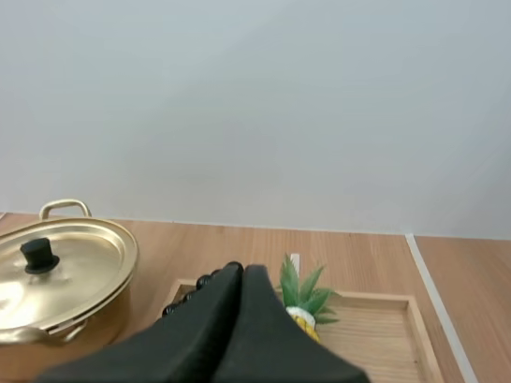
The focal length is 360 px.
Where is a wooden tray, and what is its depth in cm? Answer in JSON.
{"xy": [381, 336], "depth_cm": 35.6}
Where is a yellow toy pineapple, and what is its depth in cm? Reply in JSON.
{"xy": [304, 301], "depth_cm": 33.2}
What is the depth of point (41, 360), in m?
0.30
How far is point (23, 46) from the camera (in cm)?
44.0
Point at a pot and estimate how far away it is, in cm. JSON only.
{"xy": [56, 273], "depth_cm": 32.6}
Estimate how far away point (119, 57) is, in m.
0.44
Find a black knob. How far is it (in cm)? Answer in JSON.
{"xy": [37, 254], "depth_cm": 32.1}
